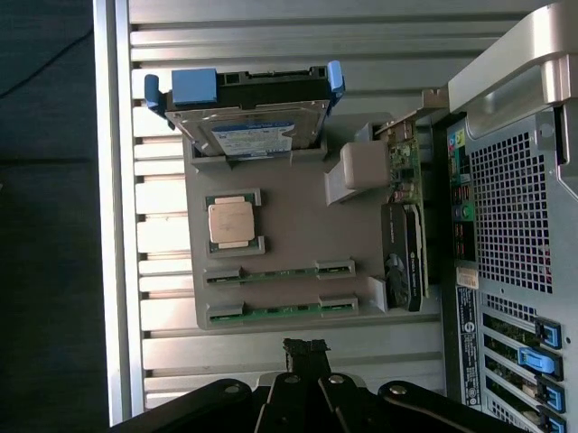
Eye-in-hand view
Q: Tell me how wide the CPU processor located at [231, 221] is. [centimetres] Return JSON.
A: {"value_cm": 4.4}
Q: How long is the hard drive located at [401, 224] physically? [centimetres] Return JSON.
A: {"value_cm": 8.9}
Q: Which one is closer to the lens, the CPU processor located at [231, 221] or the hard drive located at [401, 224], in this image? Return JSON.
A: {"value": "hard drive"}
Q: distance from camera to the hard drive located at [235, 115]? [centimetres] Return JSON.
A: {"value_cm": 22.4}
